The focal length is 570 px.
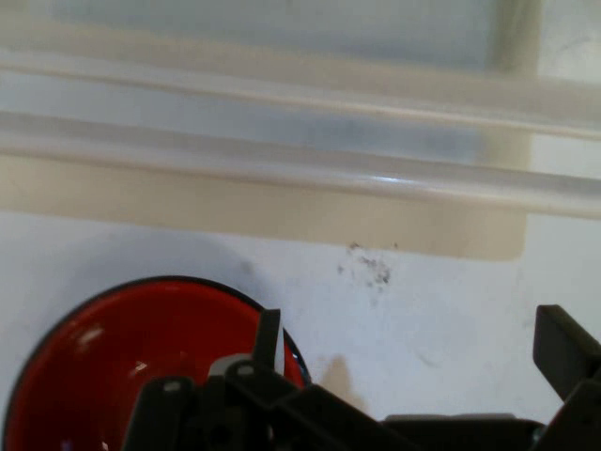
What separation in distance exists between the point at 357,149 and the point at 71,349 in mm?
222

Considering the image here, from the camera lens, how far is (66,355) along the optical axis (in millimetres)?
305

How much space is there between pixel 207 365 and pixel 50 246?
4.96 inches

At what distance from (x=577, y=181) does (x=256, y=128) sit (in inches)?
8.13

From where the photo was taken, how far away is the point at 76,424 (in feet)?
1.055

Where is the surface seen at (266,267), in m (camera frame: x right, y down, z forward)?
(-0.023, 0.028, 0.373)

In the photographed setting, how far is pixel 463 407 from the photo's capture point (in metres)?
0.361

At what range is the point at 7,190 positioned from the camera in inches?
14.59

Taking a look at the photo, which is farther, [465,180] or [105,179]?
[105,179]

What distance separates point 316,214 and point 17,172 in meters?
0.198

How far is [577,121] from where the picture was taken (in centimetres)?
26.4

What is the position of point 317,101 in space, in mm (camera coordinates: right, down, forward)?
(7, -53, 244)

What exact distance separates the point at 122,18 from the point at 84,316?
222mm

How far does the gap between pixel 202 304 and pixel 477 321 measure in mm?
182

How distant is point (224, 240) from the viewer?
1.231ft

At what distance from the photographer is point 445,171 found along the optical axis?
0.291 m

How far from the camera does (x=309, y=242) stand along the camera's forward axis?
1.244 feet

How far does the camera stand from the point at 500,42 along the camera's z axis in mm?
426

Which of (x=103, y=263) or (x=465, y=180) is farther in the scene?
(x=103, y=263)

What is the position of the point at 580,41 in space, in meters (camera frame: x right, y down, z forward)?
(0.211, -0.138, 0.433)

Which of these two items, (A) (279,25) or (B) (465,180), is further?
(A) (279,25)
